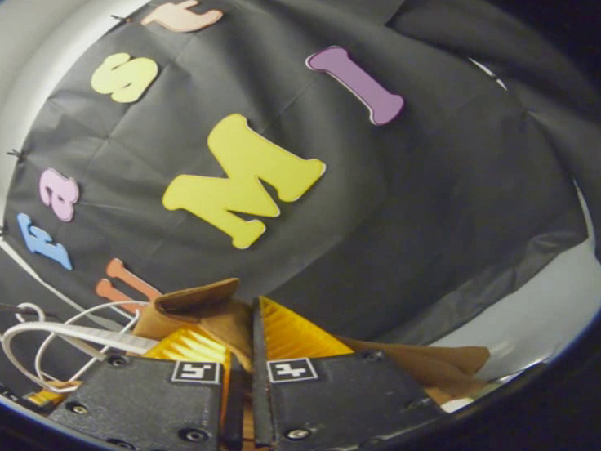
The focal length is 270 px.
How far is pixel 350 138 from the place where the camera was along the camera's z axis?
2.236ft

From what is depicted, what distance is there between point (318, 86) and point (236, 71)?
21.7cm

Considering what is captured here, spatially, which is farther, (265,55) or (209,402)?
(265,55)

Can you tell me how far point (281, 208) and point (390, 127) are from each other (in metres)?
0.411

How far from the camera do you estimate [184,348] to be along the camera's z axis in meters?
0.088

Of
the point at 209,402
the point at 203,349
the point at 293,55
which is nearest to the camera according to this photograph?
the point at 209,402

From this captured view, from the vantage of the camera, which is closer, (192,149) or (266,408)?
(266,408)

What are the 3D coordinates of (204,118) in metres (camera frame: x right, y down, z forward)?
(-0.246, -0.339, 0.650)

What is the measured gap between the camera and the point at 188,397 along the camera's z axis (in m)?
0.056

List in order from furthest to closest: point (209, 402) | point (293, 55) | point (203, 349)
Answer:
point (293, 55) > point (203, 349) > point (209, 402)

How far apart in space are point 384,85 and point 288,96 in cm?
26.5

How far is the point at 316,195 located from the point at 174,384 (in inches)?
28.34

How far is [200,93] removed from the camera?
2.024ft

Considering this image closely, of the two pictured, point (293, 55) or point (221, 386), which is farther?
point (293, 55)

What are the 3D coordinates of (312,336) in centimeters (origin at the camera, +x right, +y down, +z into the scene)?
(0.7, 5.3, 10.6)

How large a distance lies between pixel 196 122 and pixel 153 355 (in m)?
0.730

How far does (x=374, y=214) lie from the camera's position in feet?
2.603

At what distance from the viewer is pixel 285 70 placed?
0.595 metres

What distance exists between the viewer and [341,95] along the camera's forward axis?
625 millimetres

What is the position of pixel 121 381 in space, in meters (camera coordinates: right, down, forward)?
(-0.050, 0.055, 0.054)

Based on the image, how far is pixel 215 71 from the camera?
58.7cm

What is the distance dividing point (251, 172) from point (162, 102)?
0.357m

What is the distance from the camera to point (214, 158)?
0.707 metres
